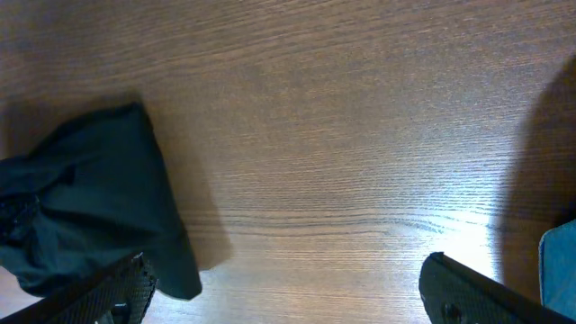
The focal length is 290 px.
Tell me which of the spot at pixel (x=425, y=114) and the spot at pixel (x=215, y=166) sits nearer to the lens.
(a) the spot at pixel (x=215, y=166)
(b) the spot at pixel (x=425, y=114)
(b)

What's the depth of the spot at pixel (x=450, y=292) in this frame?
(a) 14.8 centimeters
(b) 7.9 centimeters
(b)

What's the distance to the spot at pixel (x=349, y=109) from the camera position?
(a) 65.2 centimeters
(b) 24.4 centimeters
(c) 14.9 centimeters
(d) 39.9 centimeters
(b)

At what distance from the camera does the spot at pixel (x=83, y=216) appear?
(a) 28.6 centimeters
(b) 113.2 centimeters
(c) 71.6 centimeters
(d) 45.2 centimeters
(a)

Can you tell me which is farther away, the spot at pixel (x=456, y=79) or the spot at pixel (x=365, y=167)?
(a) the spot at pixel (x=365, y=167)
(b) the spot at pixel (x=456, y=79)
(a)

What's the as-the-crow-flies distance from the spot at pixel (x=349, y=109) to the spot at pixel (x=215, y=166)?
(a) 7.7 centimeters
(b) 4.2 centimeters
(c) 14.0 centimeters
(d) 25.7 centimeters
(c)

